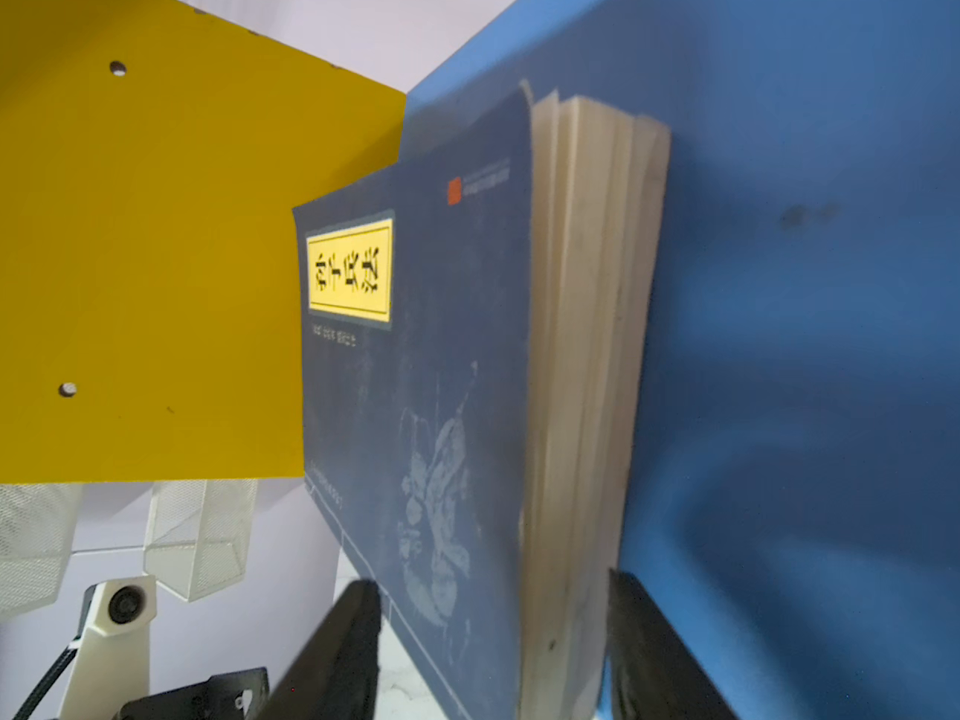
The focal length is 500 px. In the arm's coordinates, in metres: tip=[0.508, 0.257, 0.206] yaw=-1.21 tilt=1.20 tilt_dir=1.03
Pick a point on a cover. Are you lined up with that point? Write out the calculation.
Cover: at (412, 243)
Where the gripper would land, going straight down: (510, 597)
Gap right in the image ≈ -0.029 m
Gap up in the image ≈ 0.082 m
Image right, in the arm's axes = (cos(yaw), sin(yaw)) = (cos(-1.21), sin(-1.21)) = (0.353, -0.936)
Image up, in the arm's axes = (-sin(yaw), cos(yaw)) = (0.936, 0.353)
Move = gap right × image right + gap up × image up = -0.029 × (0.353, -0.936) + 0.082 × (0.936, 0.353) = (0.067, 0.056) m
Goal = tip + move = (0.508, 0.257) + (0.067, 0.056) = (0.575, 0.313) m
Length of the move = √(0.067² + 0.056²) = 0.087 m
Lined up (within 0.02 m)? 0.087 ≥ 0.02, so no
